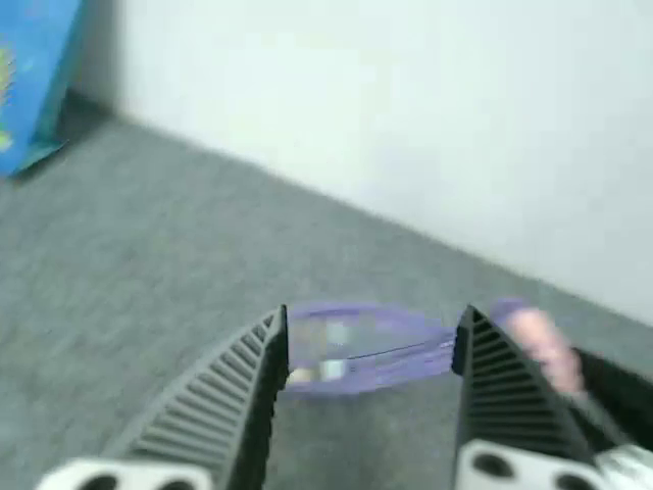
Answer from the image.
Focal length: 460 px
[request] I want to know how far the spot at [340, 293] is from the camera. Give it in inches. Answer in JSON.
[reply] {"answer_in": 18.9}
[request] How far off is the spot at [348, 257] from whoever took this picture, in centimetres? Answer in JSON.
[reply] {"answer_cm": 51.5}
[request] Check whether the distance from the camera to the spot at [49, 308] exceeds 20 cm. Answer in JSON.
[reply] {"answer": true}
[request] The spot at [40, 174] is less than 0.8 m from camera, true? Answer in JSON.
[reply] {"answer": true}
